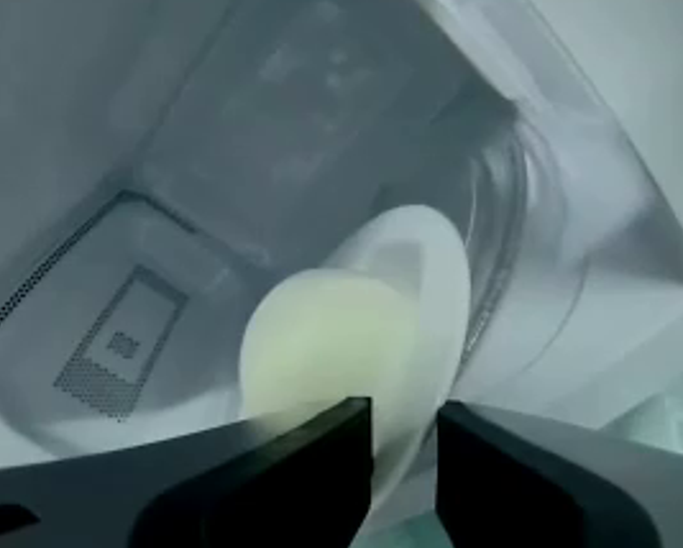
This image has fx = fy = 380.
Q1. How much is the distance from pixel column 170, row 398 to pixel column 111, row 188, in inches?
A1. That's roughly 7.0 in.

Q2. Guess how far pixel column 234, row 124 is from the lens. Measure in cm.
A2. It's about 31.4 cm away.

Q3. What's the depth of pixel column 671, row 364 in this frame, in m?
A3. Around 0.082 m.

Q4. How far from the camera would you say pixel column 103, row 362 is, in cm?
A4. The camera is 27.2 cm from pixel column 103, row 362.

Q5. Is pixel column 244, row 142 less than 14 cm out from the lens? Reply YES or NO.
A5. NO

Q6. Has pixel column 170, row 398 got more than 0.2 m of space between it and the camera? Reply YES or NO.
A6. YES

